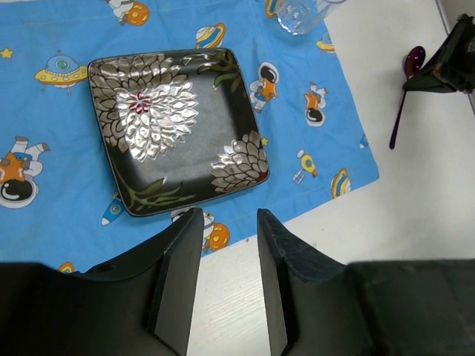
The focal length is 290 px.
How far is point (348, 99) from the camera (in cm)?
48.3
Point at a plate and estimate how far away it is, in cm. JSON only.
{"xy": [177, 120], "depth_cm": 37.1}
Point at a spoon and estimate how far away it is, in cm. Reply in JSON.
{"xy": [414, 59], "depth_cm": 52.9}
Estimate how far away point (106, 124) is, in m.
0.33
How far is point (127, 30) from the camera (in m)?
0.37
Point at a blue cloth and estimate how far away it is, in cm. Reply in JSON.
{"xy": [58, 199], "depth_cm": 32.2}
